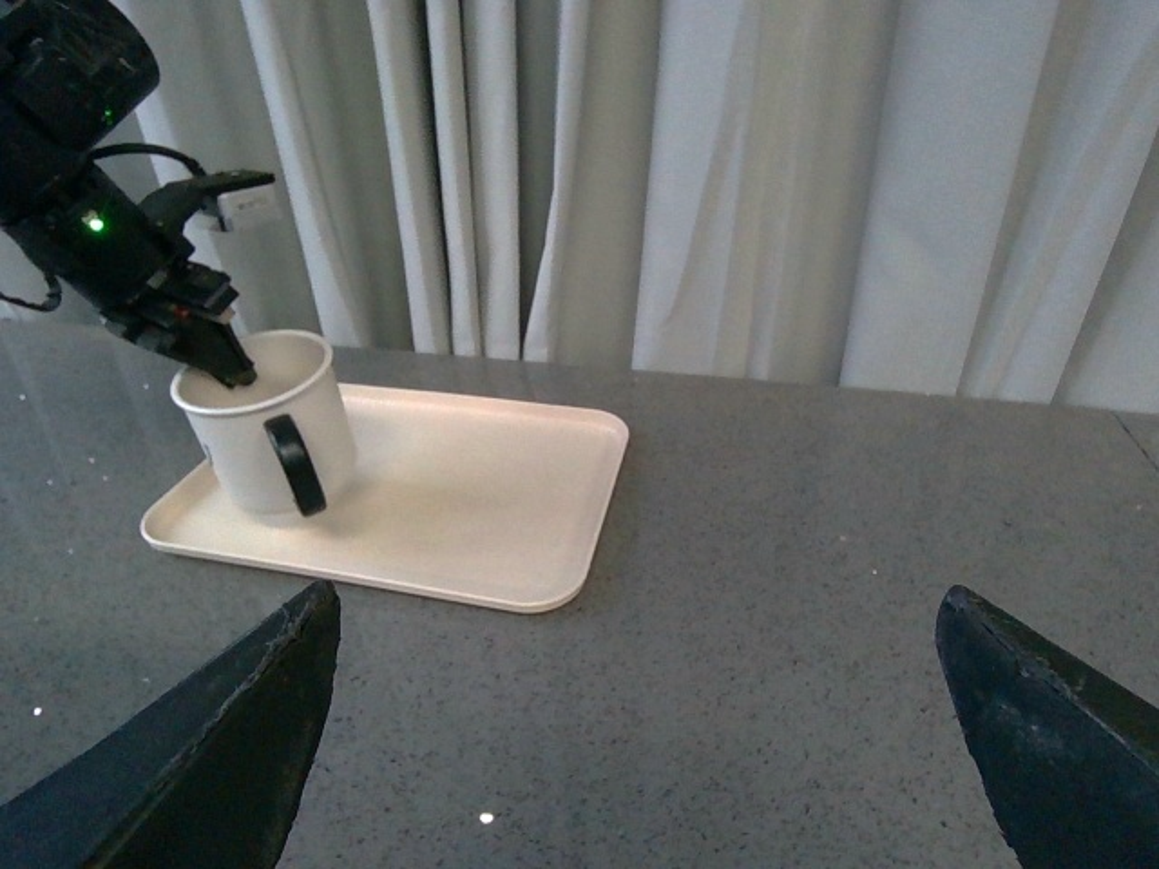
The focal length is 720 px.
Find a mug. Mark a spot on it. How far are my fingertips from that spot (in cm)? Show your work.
Where the fingertips would meet: at (636, 605), depth: about 10.0 cm
Mug: at (276, 439), depth: about 41.6 cm
Forward = object depth - fingertip depth = 41.6 - 10.0 = 31.6 cm
Right of the fingertips: about -18.4 cm
Down from the fingertips: about -2.5 cm
Distance = sqrt(forward^2 + right^2 + down^2) = sqrt(31.6^2 + (-18.4)^2 + (-2.5)^2) = 36.7 cm
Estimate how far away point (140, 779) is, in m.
0.063
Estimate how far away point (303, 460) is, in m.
0.420
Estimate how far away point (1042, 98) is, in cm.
48.0
